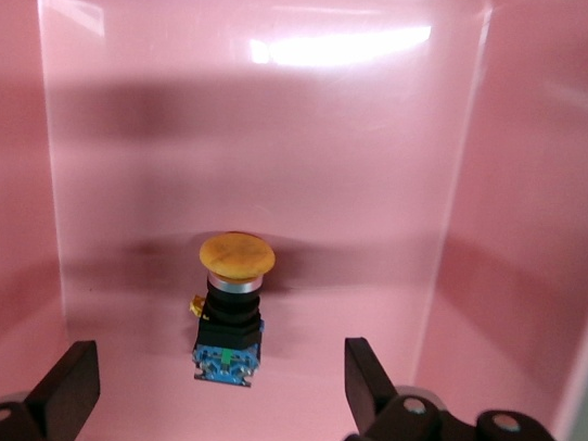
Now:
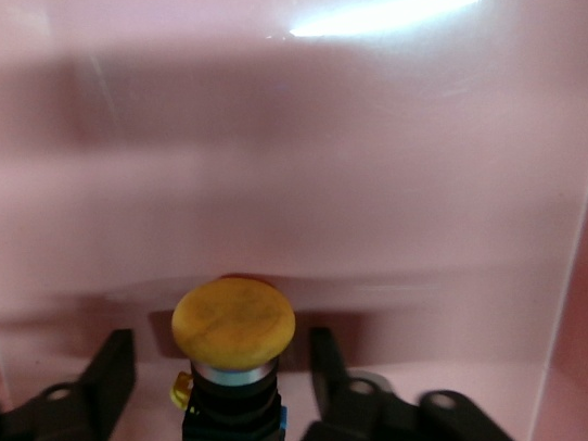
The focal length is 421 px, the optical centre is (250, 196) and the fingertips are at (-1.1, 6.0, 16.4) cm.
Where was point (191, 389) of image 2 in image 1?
[203, 304]
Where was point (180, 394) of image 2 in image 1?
[196, 307]
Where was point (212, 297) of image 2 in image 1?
[224, 241]
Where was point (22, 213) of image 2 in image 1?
[96, 183]
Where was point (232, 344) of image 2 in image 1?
[238, 264]
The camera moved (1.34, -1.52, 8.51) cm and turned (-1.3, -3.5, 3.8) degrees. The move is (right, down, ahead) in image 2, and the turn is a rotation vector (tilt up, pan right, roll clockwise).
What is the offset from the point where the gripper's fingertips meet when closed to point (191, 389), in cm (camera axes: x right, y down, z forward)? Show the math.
Same point in image 1: (203, 304)
Lens distortion: small
Without the rotation = (203, 304) rotated by (1.3, 3.5, -3.8) degrees = (236, 295)
Shift in y = 295 − 389 = -94 px
Pixels from centre = 295 − 196 = 99 px
Depth = (focal length × move down − pixels from centre × move ahead) ÷ shift = (421 × (-1.52) − 99 × 8.51) ÷ (-94) = (-639.92 − 842.49) ÷ (-94) = -1482.41 ÷ (-94) = 15.8 cm
Right of the camera = (x − centre x) × depth ÷ focal length = (191 − 250) × 15.8 ÷ 421 = -2.2 cm
Down from the camera = (y − centre y) × depth ÷ focal length = (389 − 196) × 15.8 ÷ 421 = 7.2 cm
Offset = (right, down, depth) − fingertips = (-2.2, 7.2, 15.8) − (-1.1, 6.0, 16.4) = (-1.1, 1.2, -0.6) cm
Between the fingers? maybe
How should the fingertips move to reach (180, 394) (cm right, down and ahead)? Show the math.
Same point in image 1: (196, 307)
Lens distortion: small
Without the rotation = (196, 307) rotated by (1.3, 3.5, -3.8) degrees = (229, 299)
Shift in y = 299 − 394 = -95 px
Pixels from centre = 299 − 196 = 103 px
Depth = (focal length × move down − pixels from centre × move ahead) ÷ shift = (421 × (-1.52) − 103 × 8.51) ÷ (-95) = (-639.92 − 876.53) ÷ (-95) = -1516.45 ÷ (-95) = 16.0 cm
Right of the camera = (x − centre x) × depth ÷ focal length = (180 − 250) × 16.0 ÷ 421 = -2.7 cm
Down from the camera = (y − centre y) × depth ÷ focal length = (394 − 196) × 16.0 ÷ 421 = 7.5 cm
Offset = (right, down, depth) − fingertips = (-2.7, 7.5, 16.0) − (-1.1, 6.0, 16.4) = (-1.6, 1.5, -0.4) cm
Between the fingers? maybe
